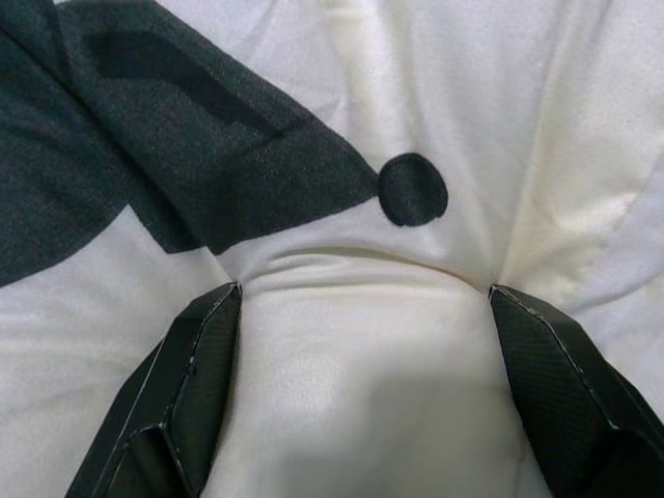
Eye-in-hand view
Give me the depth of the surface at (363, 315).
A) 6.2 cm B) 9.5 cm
B)
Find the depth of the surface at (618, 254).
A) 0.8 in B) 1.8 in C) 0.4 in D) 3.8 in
D)
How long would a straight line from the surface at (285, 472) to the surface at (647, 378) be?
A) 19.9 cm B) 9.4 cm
B)
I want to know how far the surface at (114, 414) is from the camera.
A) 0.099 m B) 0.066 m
B)
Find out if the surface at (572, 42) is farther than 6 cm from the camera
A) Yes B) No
A)
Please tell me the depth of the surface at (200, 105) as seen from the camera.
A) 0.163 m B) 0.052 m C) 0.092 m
C)
